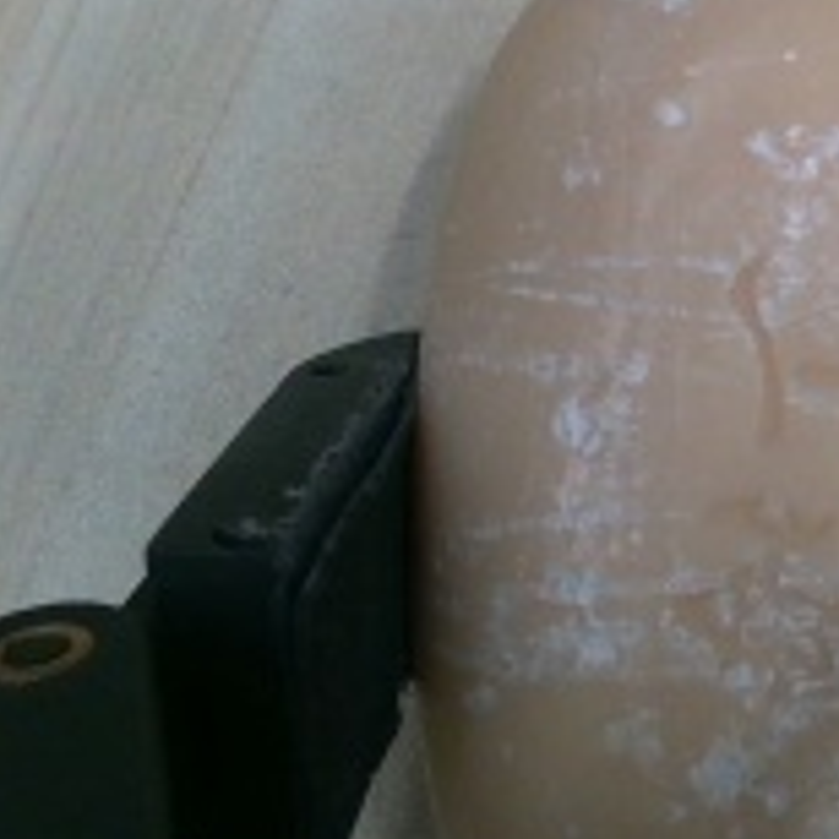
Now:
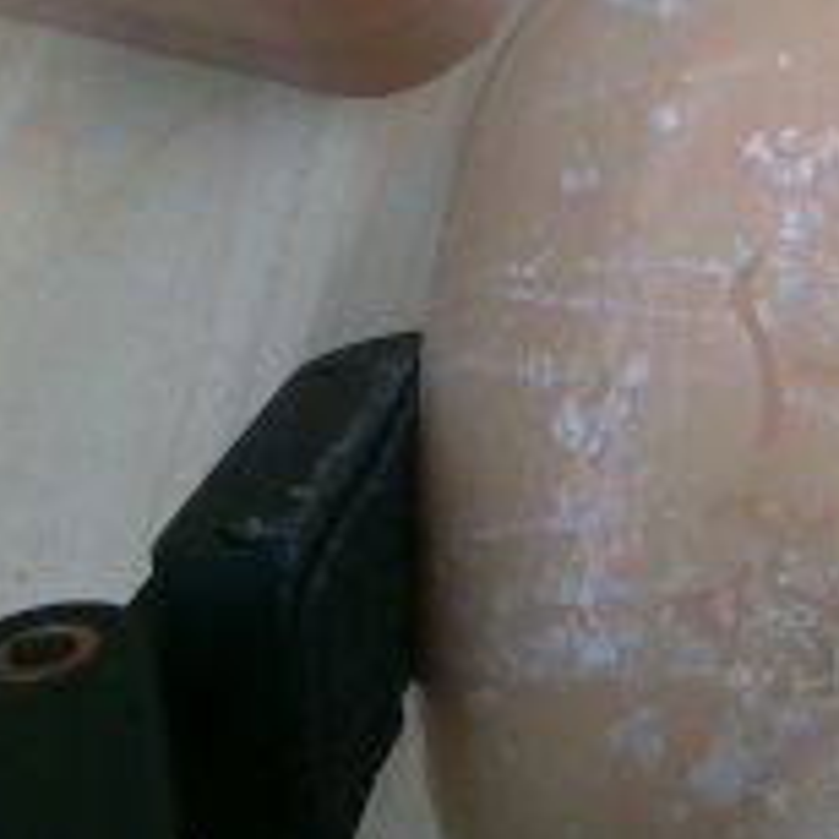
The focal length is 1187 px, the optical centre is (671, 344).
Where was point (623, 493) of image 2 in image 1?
moved
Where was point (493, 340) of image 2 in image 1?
moved
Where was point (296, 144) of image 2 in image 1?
out of view
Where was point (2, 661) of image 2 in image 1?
on the gripper
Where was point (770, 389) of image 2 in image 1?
moved
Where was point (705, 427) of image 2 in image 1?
moved
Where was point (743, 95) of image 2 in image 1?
moved
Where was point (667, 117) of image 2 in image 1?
moved
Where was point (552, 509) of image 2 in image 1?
moved
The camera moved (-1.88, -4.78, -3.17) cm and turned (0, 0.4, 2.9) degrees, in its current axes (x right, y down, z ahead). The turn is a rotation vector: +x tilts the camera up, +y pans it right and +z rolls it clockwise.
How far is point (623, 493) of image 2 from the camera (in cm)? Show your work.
Same point in image 1: it moved, so can't triangulate
Depth by eye ≈ 7.5 cm
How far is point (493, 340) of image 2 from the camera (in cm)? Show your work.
Same point in image 1: it moved, so can't triangulate
Depth by eye ≈ 8.0 cm
